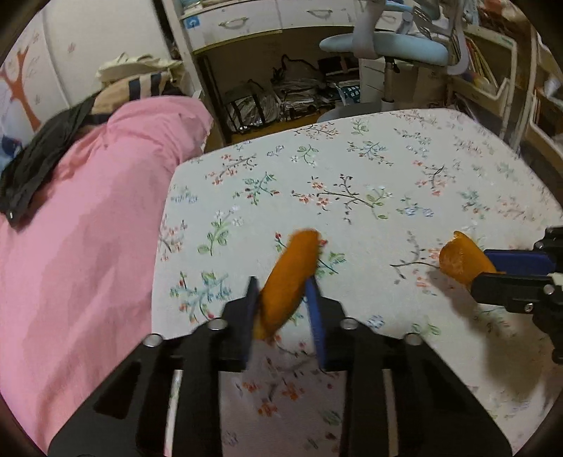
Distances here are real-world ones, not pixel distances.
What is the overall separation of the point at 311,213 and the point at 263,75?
4.728 ft

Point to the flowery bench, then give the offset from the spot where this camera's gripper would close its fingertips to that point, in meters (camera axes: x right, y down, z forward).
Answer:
(369, 183), offset (0.080, -0.075, 0.047)

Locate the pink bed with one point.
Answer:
(88, 229)

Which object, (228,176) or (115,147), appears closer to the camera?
(228,176)

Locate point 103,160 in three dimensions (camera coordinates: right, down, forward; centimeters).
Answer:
(-27.5, -10.6, 24.2)

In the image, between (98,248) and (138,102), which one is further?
(138,102)

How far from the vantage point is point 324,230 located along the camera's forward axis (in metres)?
0.155

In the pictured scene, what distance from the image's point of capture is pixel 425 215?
148mm

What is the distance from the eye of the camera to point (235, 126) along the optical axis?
1.142m

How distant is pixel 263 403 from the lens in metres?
0.090

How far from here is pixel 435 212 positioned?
0.147m

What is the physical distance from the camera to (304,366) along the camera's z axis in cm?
10.1

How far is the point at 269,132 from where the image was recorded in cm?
115.2

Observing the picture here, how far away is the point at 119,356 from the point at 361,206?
0.216 metres

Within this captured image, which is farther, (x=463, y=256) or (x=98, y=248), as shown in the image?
(x=98, y=248)

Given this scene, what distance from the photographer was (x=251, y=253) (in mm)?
152

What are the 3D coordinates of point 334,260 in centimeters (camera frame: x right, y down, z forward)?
(3.6, 2.1, 14.0)

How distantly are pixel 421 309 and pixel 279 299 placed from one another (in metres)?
0.089

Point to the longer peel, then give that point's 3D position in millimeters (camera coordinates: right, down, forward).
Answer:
(287, 278), at (4, 27, 117)

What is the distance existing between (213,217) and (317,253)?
0.095 meters
